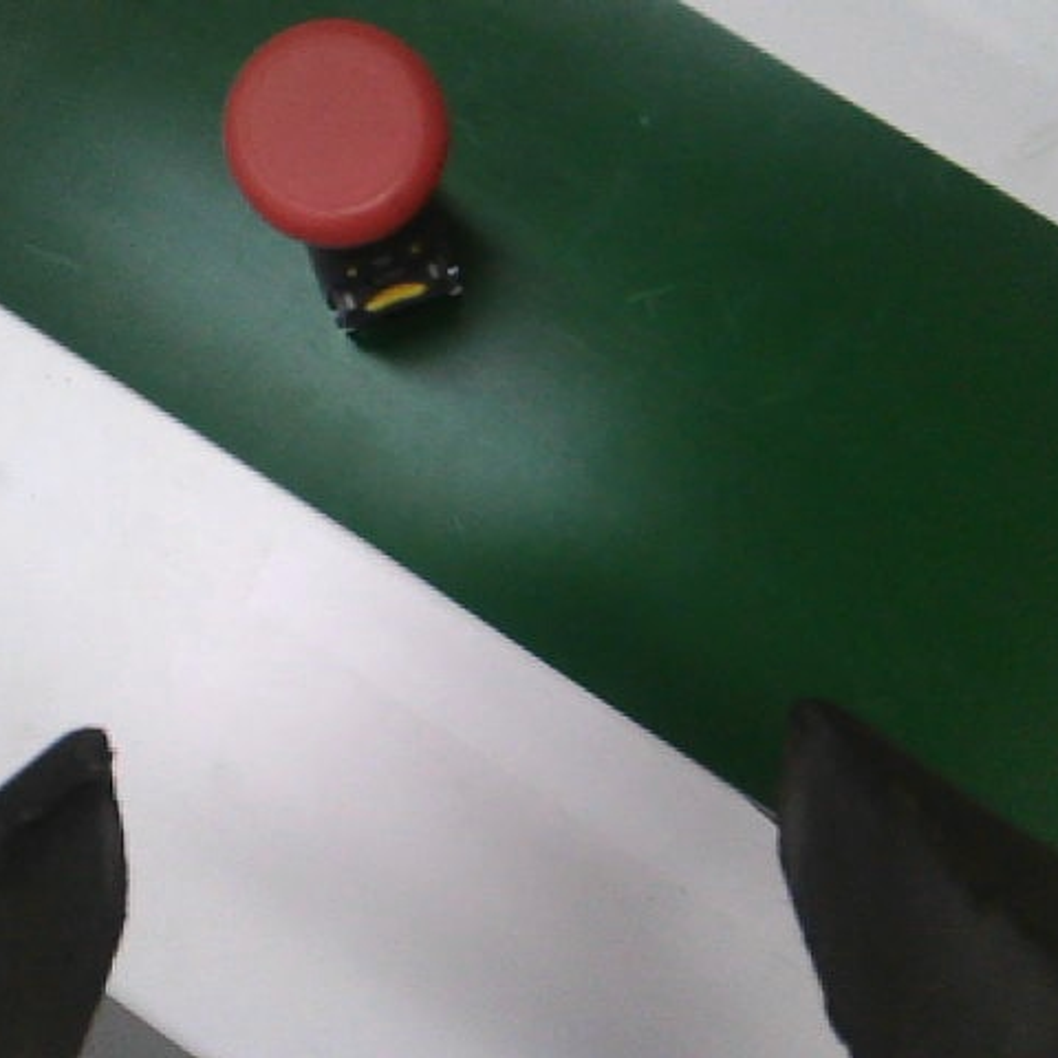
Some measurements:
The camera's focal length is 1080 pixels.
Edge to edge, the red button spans 0.037 metres.
